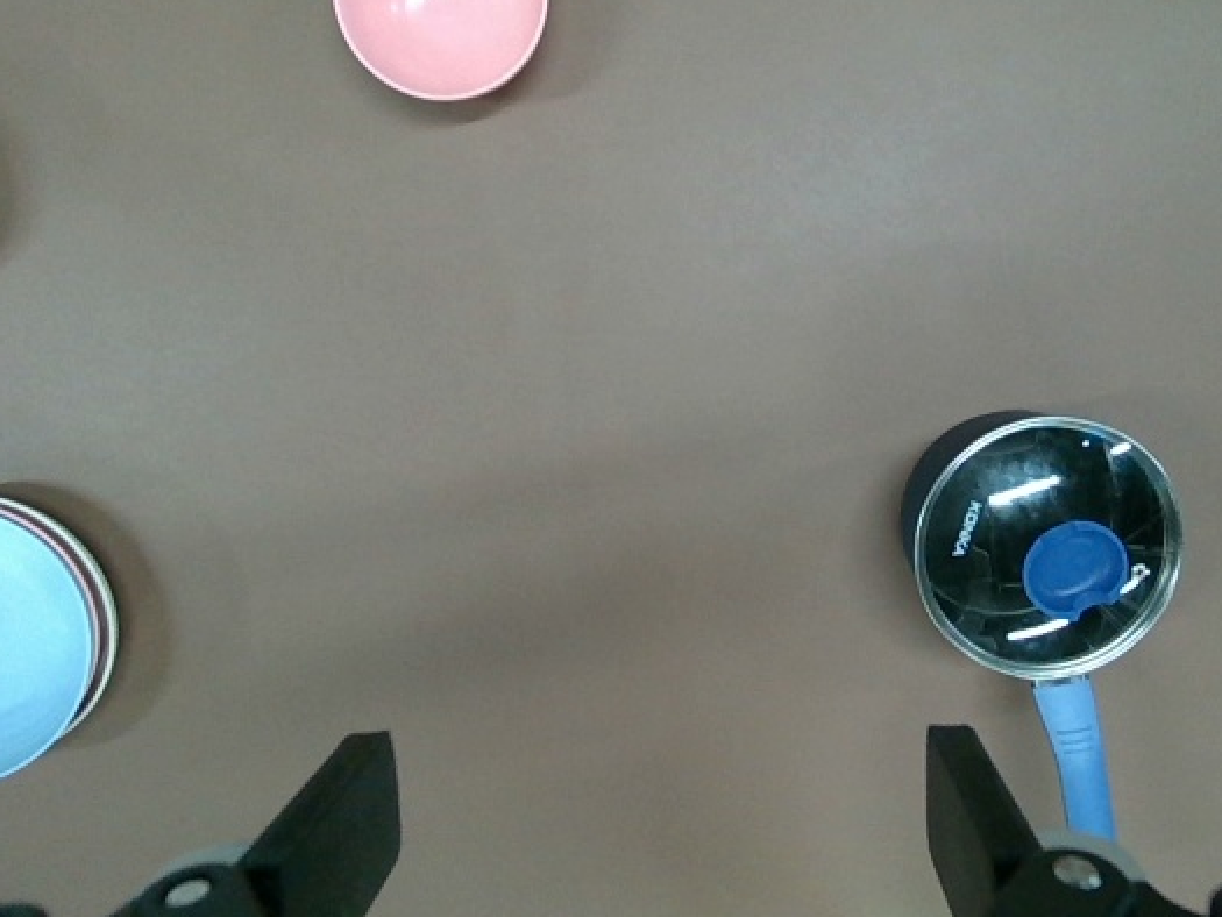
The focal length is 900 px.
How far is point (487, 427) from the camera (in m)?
0.659
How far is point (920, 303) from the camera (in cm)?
64.1
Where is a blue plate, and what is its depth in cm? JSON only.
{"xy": [15, 645], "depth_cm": 64.9}
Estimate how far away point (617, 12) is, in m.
0.621
